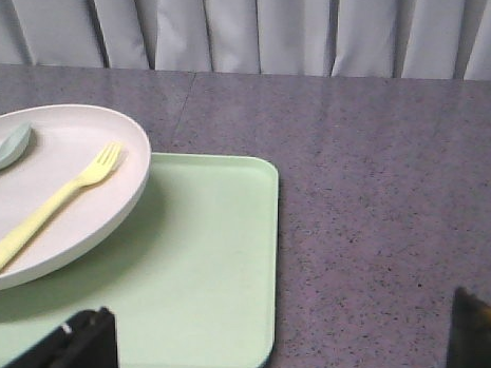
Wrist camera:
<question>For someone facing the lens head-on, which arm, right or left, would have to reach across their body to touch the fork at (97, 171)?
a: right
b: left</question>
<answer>b</answer>
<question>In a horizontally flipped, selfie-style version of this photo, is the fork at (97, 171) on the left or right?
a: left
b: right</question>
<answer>b</answer>
